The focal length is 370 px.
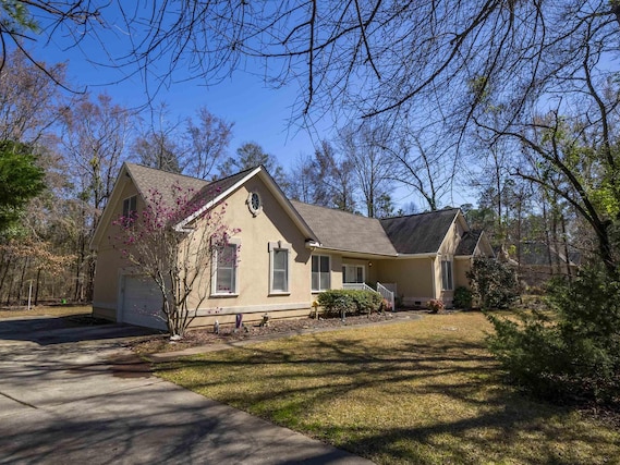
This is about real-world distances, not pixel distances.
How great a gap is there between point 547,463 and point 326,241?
15258mm

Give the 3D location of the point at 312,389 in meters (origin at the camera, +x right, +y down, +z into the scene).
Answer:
(0.04, 2.66, 6.23)

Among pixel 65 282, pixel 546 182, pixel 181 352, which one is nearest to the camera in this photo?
pixel 181 352

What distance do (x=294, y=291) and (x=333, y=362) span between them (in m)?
7.65

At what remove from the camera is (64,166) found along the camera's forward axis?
25.1 m

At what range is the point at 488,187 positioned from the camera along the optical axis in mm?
12235

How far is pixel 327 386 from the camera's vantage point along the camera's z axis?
6395 mm

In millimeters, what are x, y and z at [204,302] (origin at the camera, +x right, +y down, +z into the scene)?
(-3615, 2388, 12624)

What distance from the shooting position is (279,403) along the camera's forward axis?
5.54 meters

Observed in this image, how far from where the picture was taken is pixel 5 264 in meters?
28.9

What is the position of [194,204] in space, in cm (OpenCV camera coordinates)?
(-374, -92, 1197)

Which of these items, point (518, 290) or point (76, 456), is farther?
point (518, 290)

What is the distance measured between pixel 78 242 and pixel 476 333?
31.1 meters

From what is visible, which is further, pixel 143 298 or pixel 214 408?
pixel 143 298

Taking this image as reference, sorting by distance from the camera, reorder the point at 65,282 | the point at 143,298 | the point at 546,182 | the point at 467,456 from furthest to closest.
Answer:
the point at 65,282 → the point at 143,298 → the point at 546,182 → the point at 467,456

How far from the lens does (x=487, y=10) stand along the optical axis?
3.75 meters

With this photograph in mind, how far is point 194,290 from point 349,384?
24.7ft

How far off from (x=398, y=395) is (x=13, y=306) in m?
28.5

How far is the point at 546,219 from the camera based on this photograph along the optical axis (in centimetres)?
2176

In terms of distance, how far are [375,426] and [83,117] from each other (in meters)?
30.4

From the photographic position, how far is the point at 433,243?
872 inches

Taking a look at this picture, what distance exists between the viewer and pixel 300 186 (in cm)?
3858

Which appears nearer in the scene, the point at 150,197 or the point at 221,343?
the point at 221,343
